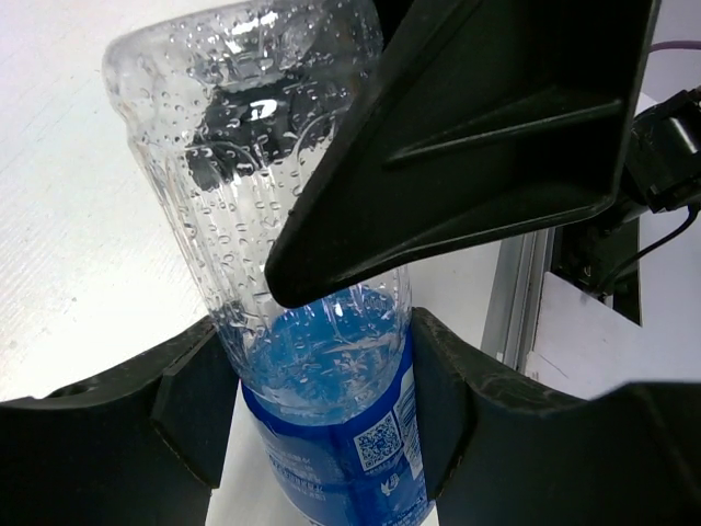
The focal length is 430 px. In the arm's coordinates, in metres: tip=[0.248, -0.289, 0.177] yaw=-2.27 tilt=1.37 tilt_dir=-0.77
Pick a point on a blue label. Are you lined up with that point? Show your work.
Blue label: at (354, 471)
Spot straight below the gripper: (326, 315)
Error right in the picture ≈ 0.010 m
Error up in the picture ≈ -0.049 m
Picture right, in the arm's axes = (cos(yaw), sin(yaw)) = (cos(-2.27), sin(-2.27)) = (-0.644, -0.765)
Picture up, in the arm's axes = (-sin(yaw), cos(yaw)) = (0.765, -0.644)
Move = error right · picture right + error up · picture up = 0.010 · (-0.644, -0.765) + (-0.049) · (0.765, -0.644) = (-0.044, 0.024) m
Target = tip + move = (0.248, -0.289) + (-0.044, 0.024) = (0.204, -0.265) m
Distance to move = √((-0.044)² + 0.024²) = 0.050 m
Lined up (within 0.02 m)? 0.050 ≥ 0.02, so no
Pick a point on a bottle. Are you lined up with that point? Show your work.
Bottle: at (324, 411)
Spot straight below the gripper: (326, 315)
Error right in the picture ≈ -0.004 m
Error up in the picture ≈ -0.034 m
Picture right, in the arm's axes = (cos(yaw), sin(yaw)) = (cos(-2.27), sin(-2.27)) = (-0.644, -0.765)
Picture up, in the arm's axes = (-sin(yaw), cos(yaw)) = (0.765, -0.644)
Move = error right · picture right + error up · picture up = -0.004 · (-0.644, -0.765) + (-0.034) · (0.765, -0.644) = (-0.023, 0.025) m
Target = tip + move = (0.248, -0.289) + (-0.023, 0.025) = (0.225, -0.264) m
Distance to move = √((-0.023)² + 0.025²) = 0.034 m
Lined up (within 0.02 m)? 0.034 ≥ 0.02, so no
